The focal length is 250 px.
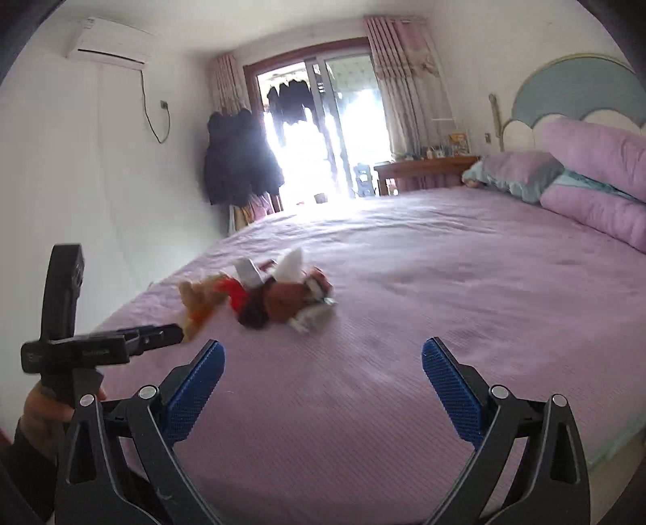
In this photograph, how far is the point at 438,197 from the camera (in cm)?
114.1

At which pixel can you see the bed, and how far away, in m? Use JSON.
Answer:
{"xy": [404, 323], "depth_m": 0.300}

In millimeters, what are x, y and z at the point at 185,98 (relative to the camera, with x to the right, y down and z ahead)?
(-1307, -1662, 1675)

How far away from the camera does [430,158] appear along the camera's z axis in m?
1.914

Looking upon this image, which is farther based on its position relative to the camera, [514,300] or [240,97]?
[240,97]

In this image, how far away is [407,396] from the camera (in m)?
0.198

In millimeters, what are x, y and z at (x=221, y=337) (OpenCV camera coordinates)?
(-152, 100, 343)

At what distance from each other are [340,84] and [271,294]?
2957 mm

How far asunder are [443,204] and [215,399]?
1049 millimetres

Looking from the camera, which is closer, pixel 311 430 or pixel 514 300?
pixel 311 430

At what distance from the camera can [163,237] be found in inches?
61.51

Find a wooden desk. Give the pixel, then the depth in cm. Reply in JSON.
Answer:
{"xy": [424, 170], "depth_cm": 192.6}

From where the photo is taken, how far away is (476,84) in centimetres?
131.9

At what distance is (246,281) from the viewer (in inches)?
16.33

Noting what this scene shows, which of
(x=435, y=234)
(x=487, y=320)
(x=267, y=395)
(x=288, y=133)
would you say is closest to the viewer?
(x=267, y=395)

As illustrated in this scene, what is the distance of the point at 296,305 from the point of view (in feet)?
1.142

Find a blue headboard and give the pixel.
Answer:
(577,89)

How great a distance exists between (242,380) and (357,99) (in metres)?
2.995

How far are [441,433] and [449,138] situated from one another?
8.822ft

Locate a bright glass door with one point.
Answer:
(315, 141)

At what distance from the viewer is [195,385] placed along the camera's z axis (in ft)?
0.256
